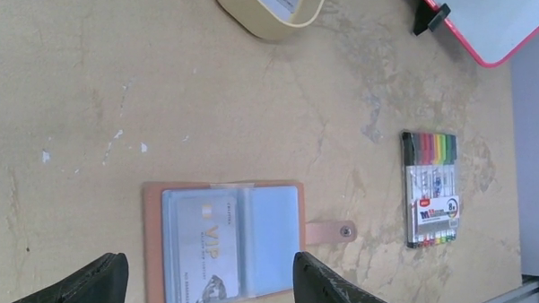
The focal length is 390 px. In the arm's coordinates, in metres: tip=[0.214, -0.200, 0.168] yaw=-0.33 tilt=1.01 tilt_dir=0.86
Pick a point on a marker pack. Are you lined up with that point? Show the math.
Marker pack: at (430, 190)
Where the gripper would land, going straight down: (107, 242)
Error right in the image ≈ 0.386 m
Error up in the image ≈ 0.057 m
Image right, in the arm's axes = (cos(yaw), sin(yaw)) = (cos(-0.33), sin(-0.33)) = (0.946, -0.324)
Image up, in the arm's axes = (-sin(yaw), cos(yaw)) = (0.324, 0.946)
Move = error right × image right + error up × image up = 0.386 × (0.946, -0.324) + 0.057 × (0.324, 0.946) = (0.384, -0.071) m
Target = tip + move = (0.214, -0.200) + (0.384, -0.071) = (0.598, -0.271) m
Distance to move = √(0.384² + (-0.071)²) = 0.391 m
Lined up (within 0.02 m)? 0.391 ≥ 0.02, so no
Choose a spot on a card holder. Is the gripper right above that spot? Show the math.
Card holder: at (272, 240)
Where the gripper would land, going straight down: (107, 242)
Error right in the image ≈ 0.144 m
Error up in the image ≈ 0.000 m
Image right, in the arm's axes = (cos(yaw), sin(yaw)) = (cos(-0.33), sin(-0.33)) = (0.946, -0.324)
Image up, in the arm's axes = (-sin(yaw), cos(yaw)) = (0.324, 0.946)
Move = error right × image right + error up × image up = 0.144 × (0.946, -0.324) + 0.000 × (0.324, 0.946) = (0.136, -0.047) m
Target = tip + move = (0.214, -0.200) + (0.136, -0.047) = (0.350, -0.247) m
Distance to move = √(0.136² + (-0.047)²) = 0.144 m
Lined up (within 0.02 m)? 0.144 ≥ 0.02, so no
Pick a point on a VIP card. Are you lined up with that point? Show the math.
VIP card: at (202, 246)
Where the gripper would land, going straight down: (107, 242)
Error right in the image ≈ 0.073 m
Error up in the image ≈ -0.004 m
Image right, in the arm's axes = (cos(yaw), sin(yaw)) = (cos(-0.33), sin(-0.33)) = (0.946, -0.324)
Image up, in the arm's axes = (-sin(yaw), cos(yaw)) = (0.324, 0.946)
Move = error right × image right + error up × image up = 0.073 × (0.946, -0.324) + (-0.004) × (0.324, 0.946) = (0.068, -0.027) m
Target = tip + move = (0.214, -0.200) + (0.068, -0.027) = (0.282, -0.227) m
Distance to move = √(0.068² + (-0.027)²) = 0.073 m
Lined up (within 0.02 m)? 0.073 ≥ 0.02, so no
